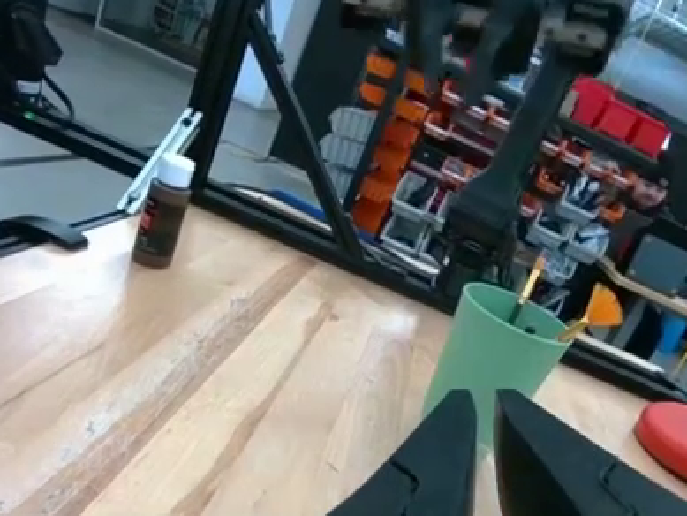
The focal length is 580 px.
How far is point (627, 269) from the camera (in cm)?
220.8
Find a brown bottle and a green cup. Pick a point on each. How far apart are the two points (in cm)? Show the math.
Brown bottle: pixel (166, 198), depth ≈ 48.6 cm
Green cup: pixel (497, 356), depth ≈ 38.7 cm
Difference across the image ≈ 29.6 cm
Depth difference = 48.6 - 38.7 = 9.9 cm
Distance = √(difference across the image² + depth difference²) = √(29.6² + 9.9²) = 31.2 cm
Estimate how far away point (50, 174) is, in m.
2.834
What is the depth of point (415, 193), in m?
2.490
